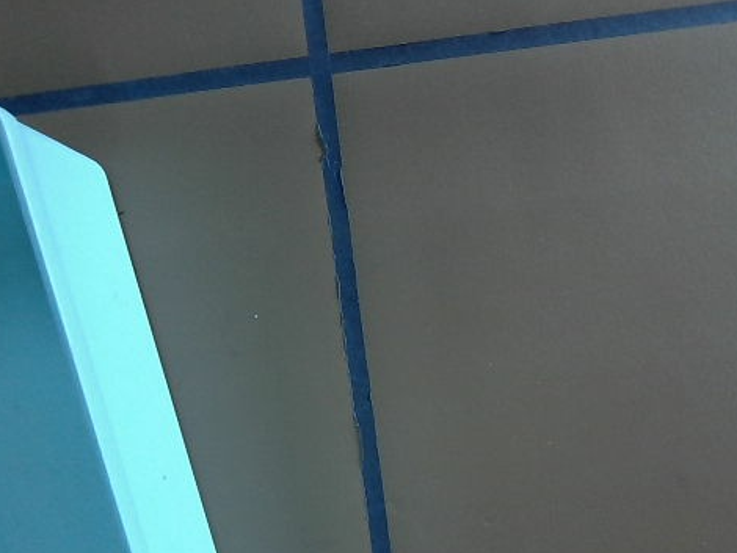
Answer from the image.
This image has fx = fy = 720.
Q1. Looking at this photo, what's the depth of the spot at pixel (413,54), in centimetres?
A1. 36.8cm

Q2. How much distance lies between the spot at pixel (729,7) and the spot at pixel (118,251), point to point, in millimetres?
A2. 325mm

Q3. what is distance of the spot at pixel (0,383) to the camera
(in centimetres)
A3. 38.6cm

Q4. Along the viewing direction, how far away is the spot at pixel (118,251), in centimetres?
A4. 36.4cm

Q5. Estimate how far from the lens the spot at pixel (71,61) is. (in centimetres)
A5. 38.0cm

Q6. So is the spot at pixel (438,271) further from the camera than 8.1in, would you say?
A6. Yes

